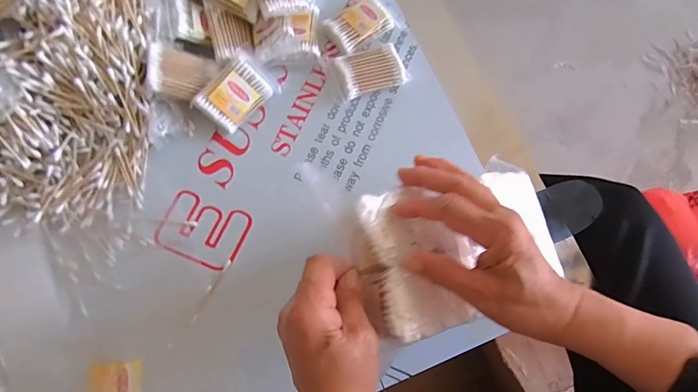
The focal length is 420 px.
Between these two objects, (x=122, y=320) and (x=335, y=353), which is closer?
(x=335, y=353)

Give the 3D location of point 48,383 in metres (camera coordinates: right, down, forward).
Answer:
(-0.287, 0.181, 0.421)

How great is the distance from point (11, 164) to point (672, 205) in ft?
2.900

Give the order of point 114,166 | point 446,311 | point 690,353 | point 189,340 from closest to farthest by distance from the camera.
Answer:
point 690,353 → point 446,311 → point 189,340 → point 114,166

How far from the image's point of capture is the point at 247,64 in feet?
1.640

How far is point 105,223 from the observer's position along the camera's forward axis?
47.5 centimetres

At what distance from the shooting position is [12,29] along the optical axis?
18.19 inches

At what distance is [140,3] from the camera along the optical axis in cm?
48.8

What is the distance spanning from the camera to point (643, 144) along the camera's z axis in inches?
39.07

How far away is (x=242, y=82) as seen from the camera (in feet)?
1.635

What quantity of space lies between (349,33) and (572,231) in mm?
353

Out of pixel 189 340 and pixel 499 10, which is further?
pixel 499 10

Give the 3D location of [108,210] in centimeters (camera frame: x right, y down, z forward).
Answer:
(-25.8, 1.7, 47.8)

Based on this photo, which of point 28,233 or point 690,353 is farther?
point 28,233

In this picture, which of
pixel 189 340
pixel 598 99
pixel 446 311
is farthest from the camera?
pixel 598 99

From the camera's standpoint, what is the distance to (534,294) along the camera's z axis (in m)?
0.260

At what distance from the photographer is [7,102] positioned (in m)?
0.435

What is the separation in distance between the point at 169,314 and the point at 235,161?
180 mm

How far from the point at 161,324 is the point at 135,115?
0.752 feet

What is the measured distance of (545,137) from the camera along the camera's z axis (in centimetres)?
102.4

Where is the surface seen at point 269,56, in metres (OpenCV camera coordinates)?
(-0.093, -0.166, 0.525)

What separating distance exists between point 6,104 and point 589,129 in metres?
1.091

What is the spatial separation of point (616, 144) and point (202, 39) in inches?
37.67
